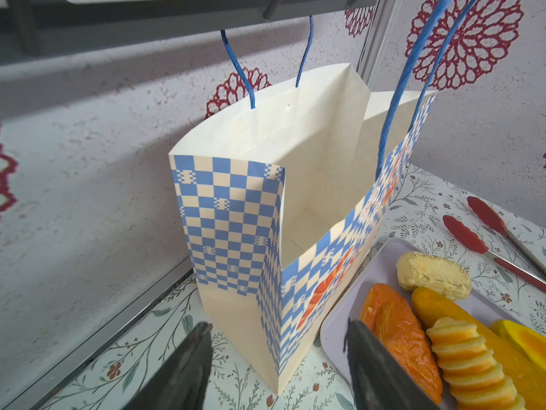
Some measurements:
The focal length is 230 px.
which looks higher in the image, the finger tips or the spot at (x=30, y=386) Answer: The finger tips.
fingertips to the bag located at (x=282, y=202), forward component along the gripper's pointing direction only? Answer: 74 mm.
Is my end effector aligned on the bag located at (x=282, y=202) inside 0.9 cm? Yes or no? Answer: No.
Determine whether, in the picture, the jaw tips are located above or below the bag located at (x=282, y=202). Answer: Below.
